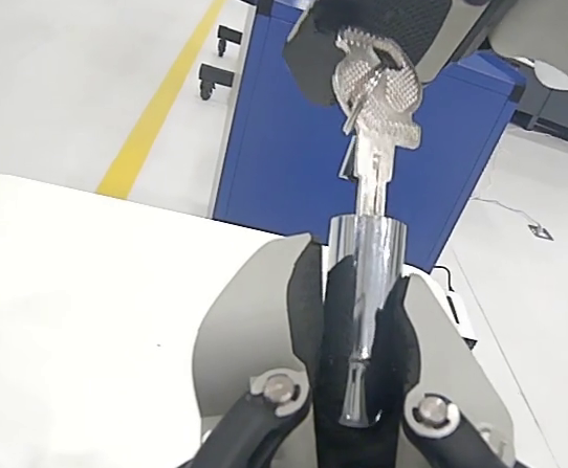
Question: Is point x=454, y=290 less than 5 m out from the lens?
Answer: yes

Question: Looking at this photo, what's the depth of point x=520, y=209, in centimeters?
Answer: roughly 276.6 cm

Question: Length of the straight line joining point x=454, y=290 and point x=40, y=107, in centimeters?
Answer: roughly 181.2 cm

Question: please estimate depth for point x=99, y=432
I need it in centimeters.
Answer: roughly 38.2 cm

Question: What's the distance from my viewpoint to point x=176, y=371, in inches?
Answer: roughly 17.7 in

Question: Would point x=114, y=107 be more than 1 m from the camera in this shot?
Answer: yes

